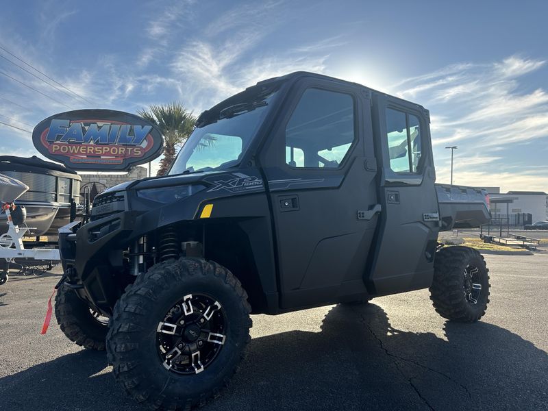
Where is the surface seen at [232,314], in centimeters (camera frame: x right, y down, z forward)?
(-30, 79, 292)

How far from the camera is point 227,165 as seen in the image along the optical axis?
3348 mm

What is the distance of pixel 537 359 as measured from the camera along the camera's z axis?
3725 mm

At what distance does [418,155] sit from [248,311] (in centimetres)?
279

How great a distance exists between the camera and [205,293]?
282 centimetres

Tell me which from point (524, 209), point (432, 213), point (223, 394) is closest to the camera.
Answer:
point (223, 394)

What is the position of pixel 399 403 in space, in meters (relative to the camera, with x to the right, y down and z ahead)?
(0.89, 1.41, 2.84)

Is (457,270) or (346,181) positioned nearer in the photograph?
(346,181)

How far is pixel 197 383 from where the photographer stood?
9.03ft

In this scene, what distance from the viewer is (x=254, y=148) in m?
3.21

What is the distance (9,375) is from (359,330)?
11.5 ft

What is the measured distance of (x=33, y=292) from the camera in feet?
23.7

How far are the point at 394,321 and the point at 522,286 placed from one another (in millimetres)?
4145

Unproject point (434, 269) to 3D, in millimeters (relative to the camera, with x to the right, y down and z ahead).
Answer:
(2009, 801, 4984)

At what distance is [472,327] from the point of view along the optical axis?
190 inches

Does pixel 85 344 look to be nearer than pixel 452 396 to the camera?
No

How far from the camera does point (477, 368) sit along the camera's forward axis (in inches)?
139

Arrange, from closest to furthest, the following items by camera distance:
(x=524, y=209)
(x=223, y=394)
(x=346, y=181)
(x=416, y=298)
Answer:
(x=223, y=394) → (x=346, y=181) → (x=416, y=298) → (x=524, y=209)

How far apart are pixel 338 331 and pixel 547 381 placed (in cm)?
203

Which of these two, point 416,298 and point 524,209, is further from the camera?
point 524,209

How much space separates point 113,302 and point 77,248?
53 centimetres

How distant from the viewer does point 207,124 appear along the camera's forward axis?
4.11 metres

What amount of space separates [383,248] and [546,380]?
1.65 m
